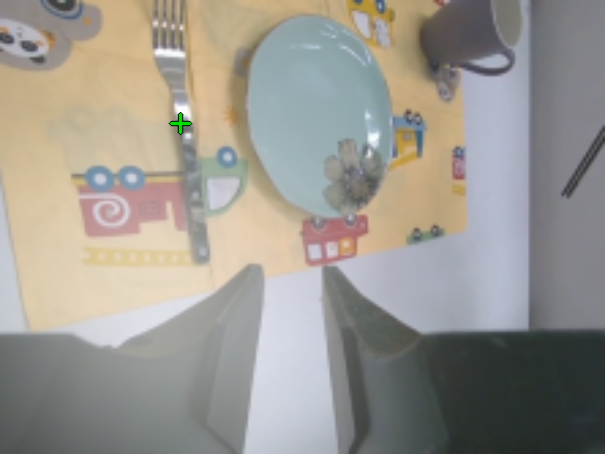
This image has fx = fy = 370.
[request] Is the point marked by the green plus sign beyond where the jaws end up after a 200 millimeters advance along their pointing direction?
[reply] no
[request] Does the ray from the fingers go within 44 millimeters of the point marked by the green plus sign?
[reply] no
